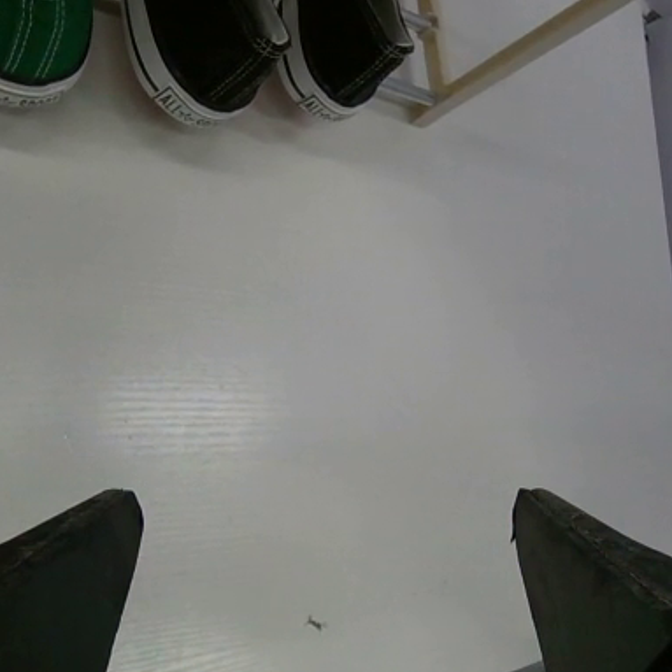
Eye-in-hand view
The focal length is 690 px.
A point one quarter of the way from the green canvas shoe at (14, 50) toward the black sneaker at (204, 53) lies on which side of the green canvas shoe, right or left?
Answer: Right
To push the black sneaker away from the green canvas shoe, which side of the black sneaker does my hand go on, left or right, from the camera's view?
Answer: Left
